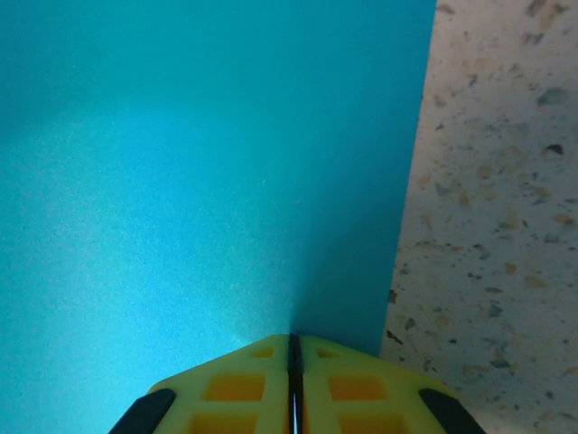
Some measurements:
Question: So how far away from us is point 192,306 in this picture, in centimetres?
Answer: about 9.7 centimetres

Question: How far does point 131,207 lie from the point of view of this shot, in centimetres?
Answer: about 9.4 centimetres

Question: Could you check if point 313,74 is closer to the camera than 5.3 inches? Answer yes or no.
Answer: yes

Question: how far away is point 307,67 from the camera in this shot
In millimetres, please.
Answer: about 69 millimetres

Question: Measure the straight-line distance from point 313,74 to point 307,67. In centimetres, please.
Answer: about 0.2 centimetres

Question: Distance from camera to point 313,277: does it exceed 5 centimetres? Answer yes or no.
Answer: yes

